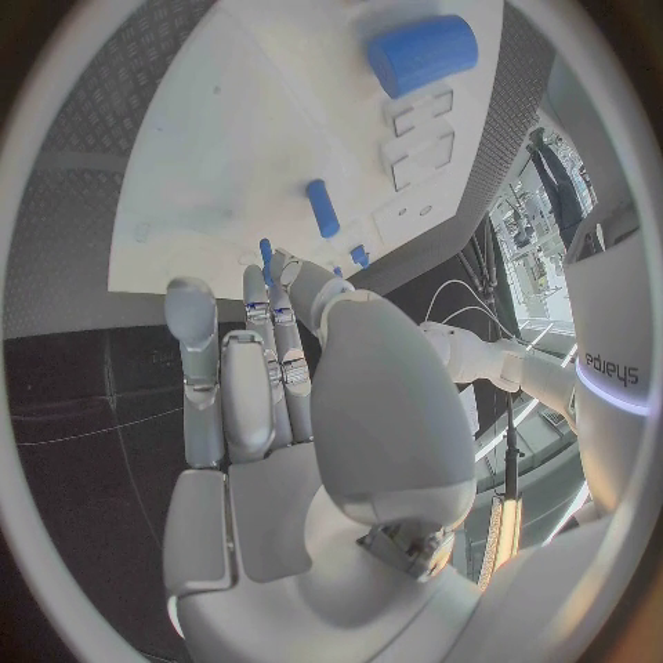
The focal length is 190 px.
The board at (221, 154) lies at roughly 8.6 centimeters from the camera.
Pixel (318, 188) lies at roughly 13.3 centimeters from the camera.
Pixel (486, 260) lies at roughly 58.4 centimeters from the camera.
